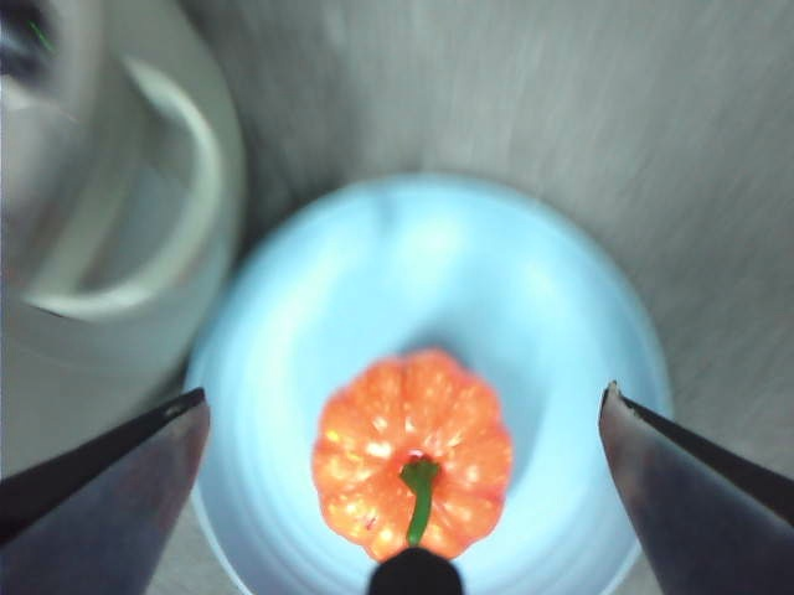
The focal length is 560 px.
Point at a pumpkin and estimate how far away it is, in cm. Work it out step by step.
Position in the image: (412, 458)
Endpoints: (312, 456), (511, 452)
Span in the image = √((511 - 312)² + (456 - 452)²) = 199 px
True span ≈ 7.2 cm
Depth = focal length · true span / span in the image = 560 · 7.2 / 199 = 20.3 cm
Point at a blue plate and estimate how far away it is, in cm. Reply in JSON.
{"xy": [395, 265], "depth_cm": 26.7}
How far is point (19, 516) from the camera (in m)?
0.074
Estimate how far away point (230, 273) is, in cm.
24.5
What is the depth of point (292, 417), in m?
0.258
